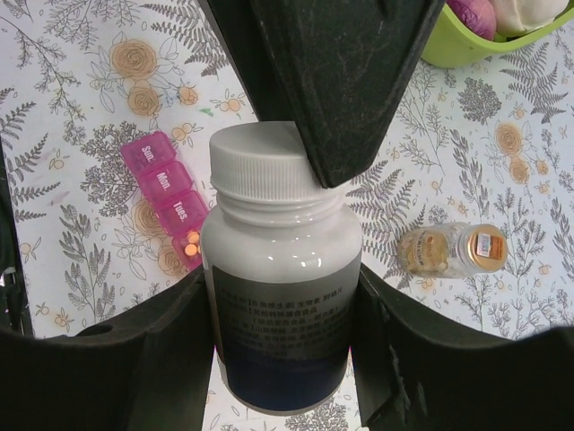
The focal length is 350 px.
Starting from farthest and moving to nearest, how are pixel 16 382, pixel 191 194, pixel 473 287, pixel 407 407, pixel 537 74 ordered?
pixel 537 74
pixel 473 287
pixel 191 194
pixel 407 407
pixel 16 382

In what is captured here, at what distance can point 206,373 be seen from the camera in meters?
0.12

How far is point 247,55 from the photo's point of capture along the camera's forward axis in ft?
0.35

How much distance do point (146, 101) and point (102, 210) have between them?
10.6 cm

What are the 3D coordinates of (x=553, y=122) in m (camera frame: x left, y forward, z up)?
(-0.343, 0.449, 0.125)

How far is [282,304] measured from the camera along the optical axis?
0.10 meters

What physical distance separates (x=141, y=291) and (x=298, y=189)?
0.838ft

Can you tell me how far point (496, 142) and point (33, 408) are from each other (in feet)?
1.59

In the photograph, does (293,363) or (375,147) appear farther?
(293,363)

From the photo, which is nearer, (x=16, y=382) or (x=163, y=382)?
(x=16, y=382)

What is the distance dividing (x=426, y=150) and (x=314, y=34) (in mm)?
362

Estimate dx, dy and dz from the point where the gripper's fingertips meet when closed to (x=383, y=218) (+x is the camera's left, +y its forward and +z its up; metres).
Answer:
(-0.101, 0.216, 0.020)

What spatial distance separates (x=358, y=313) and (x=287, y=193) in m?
0.05

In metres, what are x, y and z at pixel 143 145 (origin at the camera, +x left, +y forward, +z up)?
(0.119, 0.291, 0.062)

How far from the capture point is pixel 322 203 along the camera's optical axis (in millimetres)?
91

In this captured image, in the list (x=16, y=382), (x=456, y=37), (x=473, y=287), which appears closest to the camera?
(x=16, y=382)

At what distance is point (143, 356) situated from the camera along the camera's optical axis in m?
0.07

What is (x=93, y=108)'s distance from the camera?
306 millimetres

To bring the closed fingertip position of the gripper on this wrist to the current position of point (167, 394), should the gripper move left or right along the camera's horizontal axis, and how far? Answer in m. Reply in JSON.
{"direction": "left", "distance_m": 0.026}

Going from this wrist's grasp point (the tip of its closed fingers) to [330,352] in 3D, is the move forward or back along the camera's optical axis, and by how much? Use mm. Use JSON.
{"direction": "back", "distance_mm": 40}

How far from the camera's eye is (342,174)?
8.1cm

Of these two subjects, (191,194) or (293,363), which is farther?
(191,194)

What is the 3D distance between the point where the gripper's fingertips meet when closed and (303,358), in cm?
5.0

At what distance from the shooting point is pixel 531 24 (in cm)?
34.9

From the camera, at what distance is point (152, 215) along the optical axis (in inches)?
12.09

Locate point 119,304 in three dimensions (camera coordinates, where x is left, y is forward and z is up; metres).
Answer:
(0.139, 0.291, -0.071)

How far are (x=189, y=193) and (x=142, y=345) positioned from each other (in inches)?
9.49
